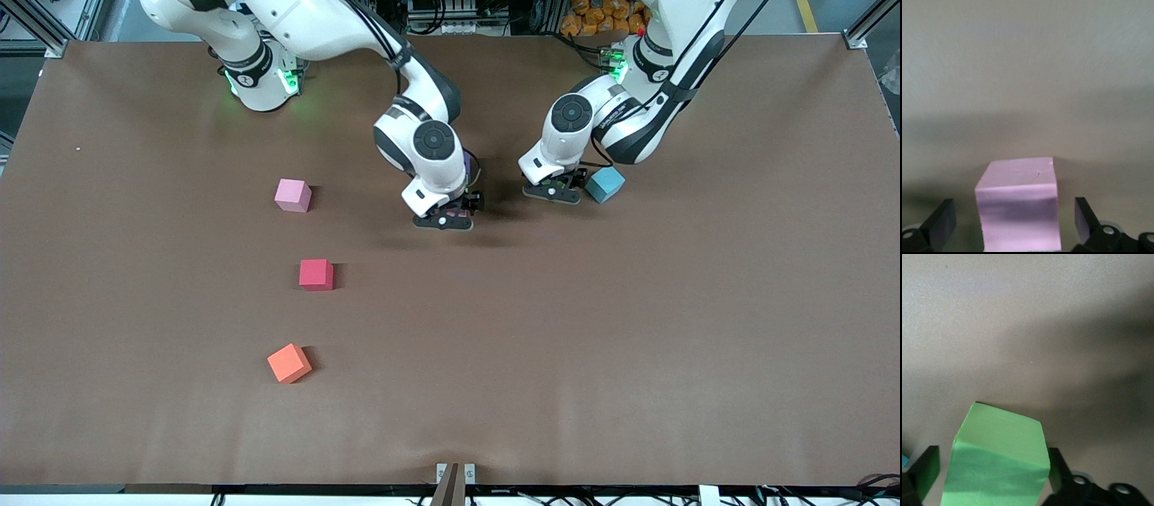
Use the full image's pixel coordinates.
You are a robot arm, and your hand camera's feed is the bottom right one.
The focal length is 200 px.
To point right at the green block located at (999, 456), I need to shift 0.7 cm right and 2.5 cm up.
